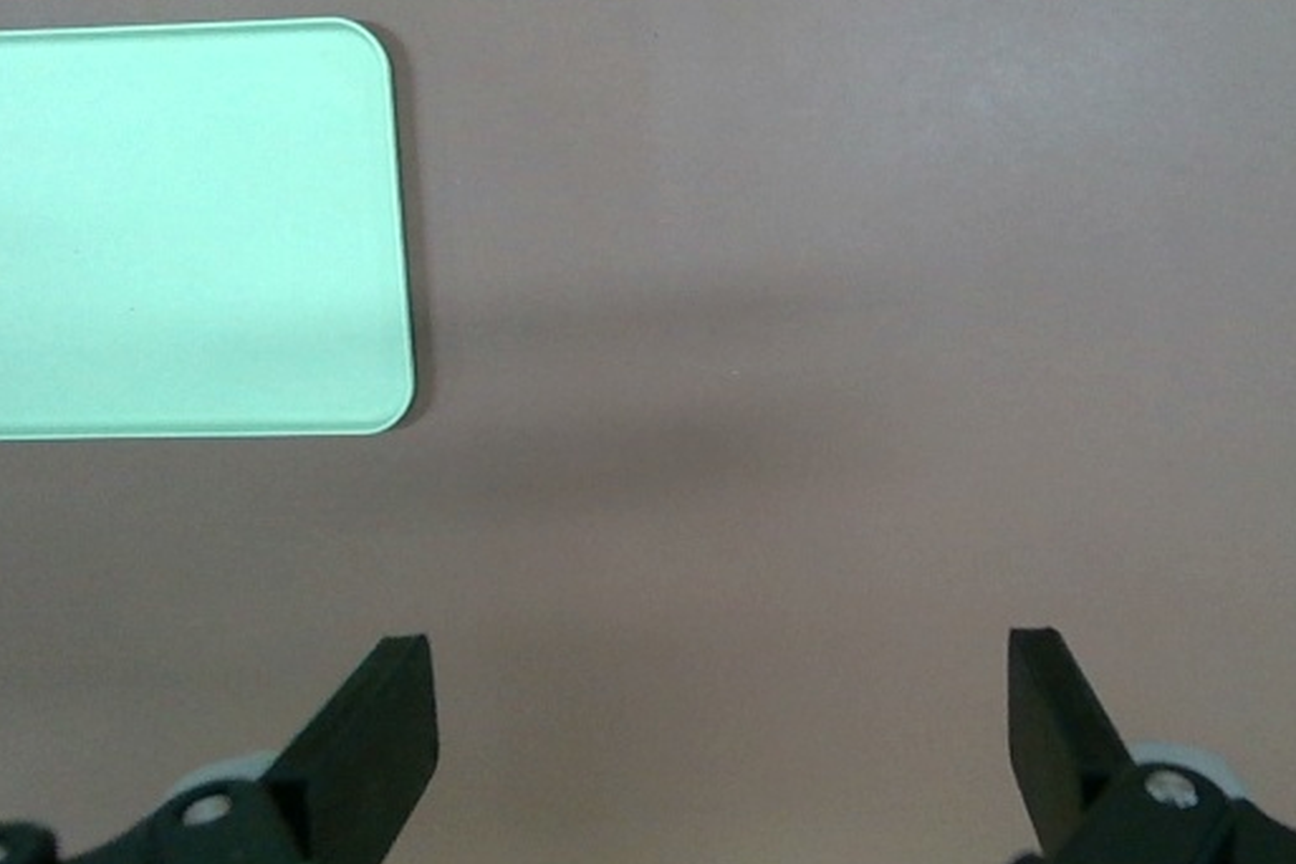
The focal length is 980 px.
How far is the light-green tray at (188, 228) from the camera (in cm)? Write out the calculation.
Actual span ≈ 26.7 cm
Opposite edges: (184, 26), (193, 436)
Apparent span = √((193 - 184)² + (436 - 26)²) = 410 px
Depth = focal length × actual span / apparent span = 980 × 26.7 / 410 = 63.8 cm
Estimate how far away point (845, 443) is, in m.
0.63
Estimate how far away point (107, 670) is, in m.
0.68
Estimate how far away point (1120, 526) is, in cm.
62.4
